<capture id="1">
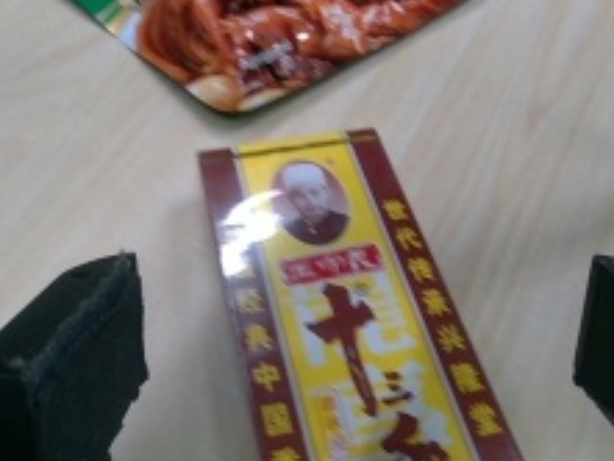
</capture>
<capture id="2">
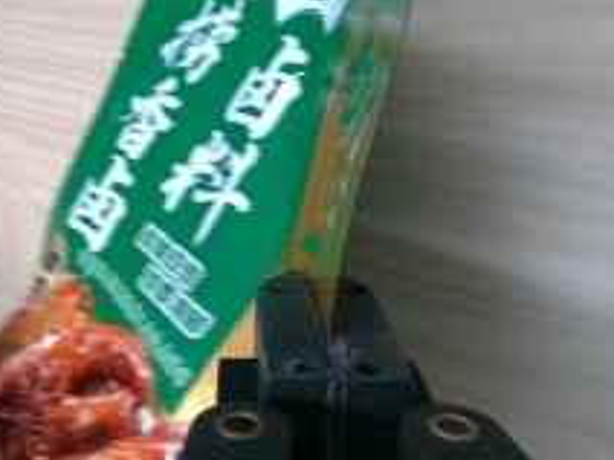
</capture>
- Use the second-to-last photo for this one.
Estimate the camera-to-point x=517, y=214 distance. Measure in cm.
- I'd say 21.0cm.
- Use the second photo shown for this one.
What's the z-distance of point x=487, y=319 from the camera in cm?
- About 15.5cm from the camera.
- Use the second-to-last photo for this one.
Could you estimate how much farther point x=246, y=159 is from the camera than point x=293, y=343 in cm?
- I'd say 3.9cm.
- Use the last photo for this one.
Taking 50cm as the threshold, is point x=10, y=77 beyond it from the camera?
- No.
